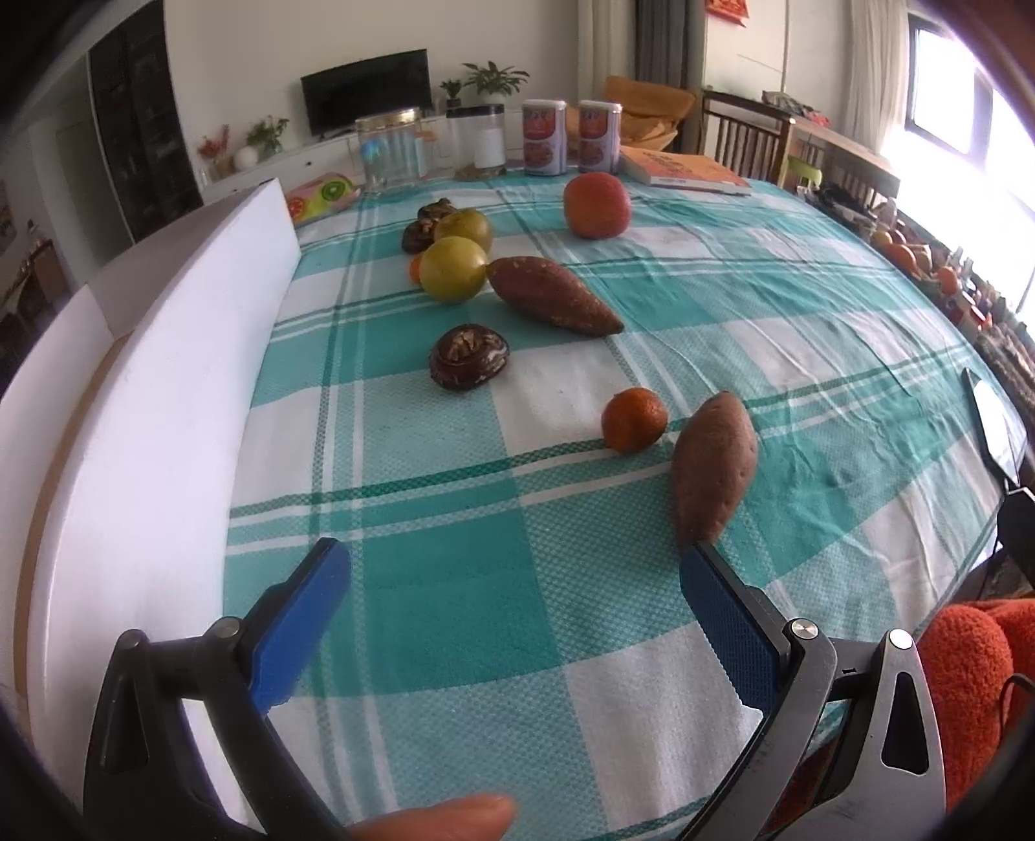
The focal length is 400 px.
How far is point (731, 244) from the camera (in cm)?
35.7
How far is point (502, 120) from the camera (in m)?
0.447
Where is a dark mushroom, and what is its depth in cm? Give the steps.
Location: (469, 354)
Opposite edges: (431, 377), (500, 336)
Apparent size = √((500 − 431)² + (377 − 336)²) = 80 px
Real size ≈ 4.6 cm
Depth = focal length × real size ÷ apparent size = 400 × 4.6 ÷ 80 = 23.0 cm
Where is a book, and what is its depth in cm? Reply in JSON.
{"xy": [652, 167], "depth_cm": 48.1}
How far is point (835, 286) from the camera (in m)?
0.318
